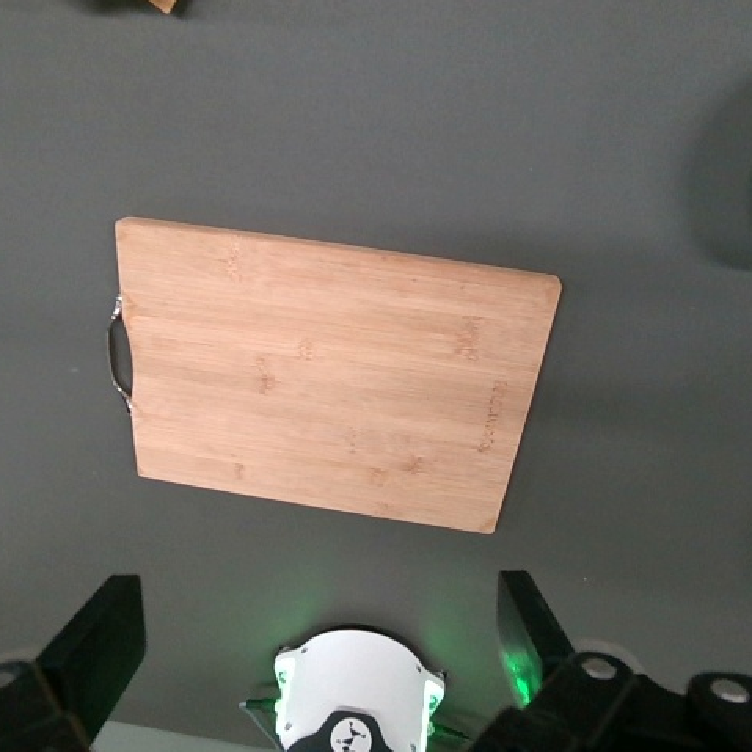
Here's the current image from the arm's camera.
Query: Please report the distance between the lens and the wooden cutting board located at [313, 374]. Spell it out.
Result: Forty-nine centimetres.
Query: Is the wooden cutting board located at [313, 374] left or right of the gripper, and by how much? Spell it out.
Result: Left three centimetres.
